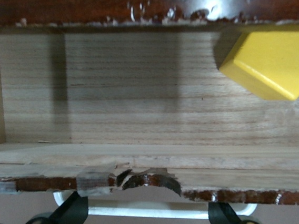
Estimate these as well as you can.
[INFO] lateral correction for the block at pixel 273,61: right
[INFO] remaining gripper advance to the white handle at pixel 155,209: 1 centimetre
